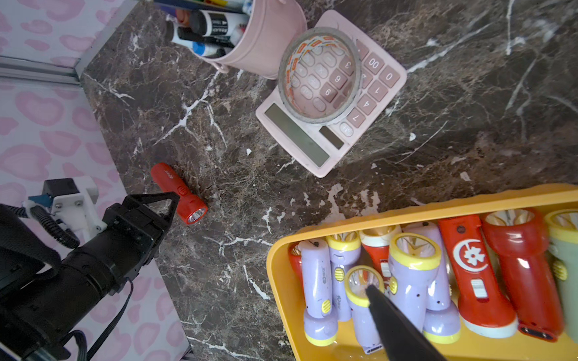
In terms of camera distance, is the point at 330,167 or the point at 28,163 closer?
the point at 330,167

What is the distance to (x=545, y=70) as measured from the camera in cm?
22.0

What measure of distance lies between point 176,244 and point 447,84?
470mm

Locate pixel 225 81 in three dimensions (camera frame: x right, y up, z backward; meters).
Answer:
(-0.100, 0.147, -0.356)

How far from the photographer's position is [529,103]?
225 millimetres

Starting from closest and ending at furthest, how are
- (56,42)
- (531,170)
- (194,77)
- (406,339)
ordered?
(406,339) < (531,170) < (194,77) < (56,42)

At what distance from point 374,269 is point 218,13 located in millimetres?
289

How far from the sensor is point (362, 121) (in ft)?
0.868

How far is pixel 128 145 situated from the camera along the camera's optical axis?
1.455ft

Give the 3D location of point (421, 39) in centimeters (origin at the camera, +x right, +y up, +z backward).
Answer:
(15.2, 15.2, -25.4)

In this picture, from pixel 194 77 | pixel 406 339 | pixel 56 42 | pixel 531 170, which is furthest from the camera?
pixel 56 42

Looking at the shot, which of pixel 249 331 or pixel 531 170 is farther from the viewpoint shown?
pixel 249 331

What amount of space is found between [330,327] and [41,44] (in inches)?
27.01

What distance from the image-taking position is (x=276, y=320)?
37.1cm

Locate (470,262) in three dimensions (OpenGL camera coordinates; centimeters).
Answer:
(18.1, -7.7, -21.8)

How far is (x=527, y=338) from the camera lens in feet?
0.767

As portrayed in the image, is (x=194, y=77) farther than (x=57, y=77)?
No

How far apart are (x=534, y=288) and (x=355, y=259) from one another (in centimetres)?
16.2

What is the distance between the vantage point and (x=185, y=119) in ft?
1.278

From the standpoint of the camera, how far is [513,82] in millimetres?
229

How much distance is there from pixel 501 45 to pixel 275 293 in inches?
14.50

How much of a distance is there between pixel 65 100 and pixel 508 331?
813mm

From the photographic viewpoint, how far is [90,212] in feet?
0.877
